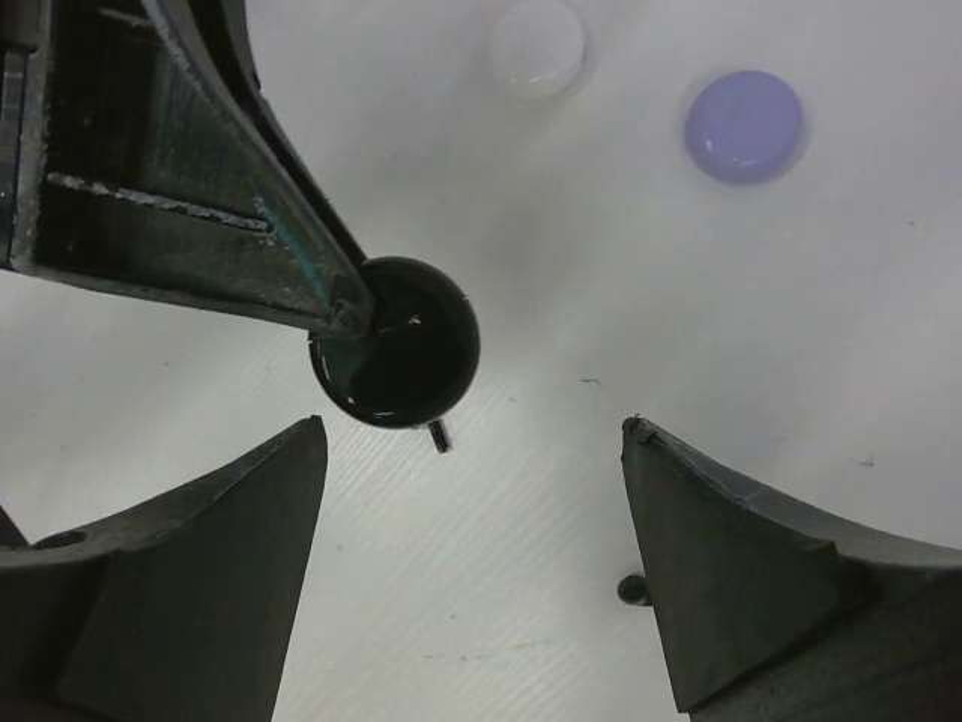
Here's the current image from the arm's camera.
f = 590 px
Q: Along the approach axis only, how far from the fingertips to the white round puck near (535,45)?
A: It's 216 mm.
Q: Project the fingertip-to-glossy black round charging case near (399,361) vector onto the approach axis: how long is it?
A: 20 mm more.
Q: Determine whether the pale lilac round puck near (744,125) is within 100 mm of the end-effector fingertips.
A: No
Q: Left or right: which way must the jaws travel to line up with the glossy black round charging case near (399,361)?
A: Easy: left.
Q: sideways offset the white round puck near (535,45) vs gripper
A: For the white round puck near (535,45): 29 mm right.
